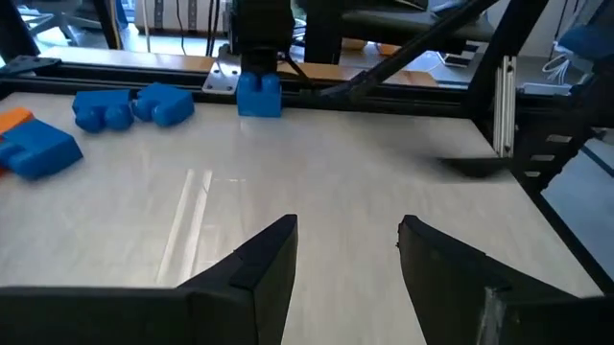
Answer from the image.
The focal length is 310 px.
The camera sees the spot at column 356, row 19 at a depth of 69.4 centimeters.
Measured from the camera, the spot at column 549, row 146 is 55.4 centimeters away.
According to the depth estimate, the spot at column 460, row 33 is 63.0 centimeters from the camera.
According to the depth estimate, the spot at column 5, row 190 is 32.0 centimeters from the camera.
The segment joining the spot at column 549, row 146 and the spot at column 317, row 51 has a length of 52.7 centimeters.
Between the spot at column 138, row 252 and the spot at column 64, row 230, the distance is 7.9 centimeters.
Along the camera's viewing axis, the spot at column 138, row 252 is 28.5 centimeters out.
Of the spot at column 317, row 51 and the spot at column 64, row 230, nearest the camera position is the spot at column 64, row 230.
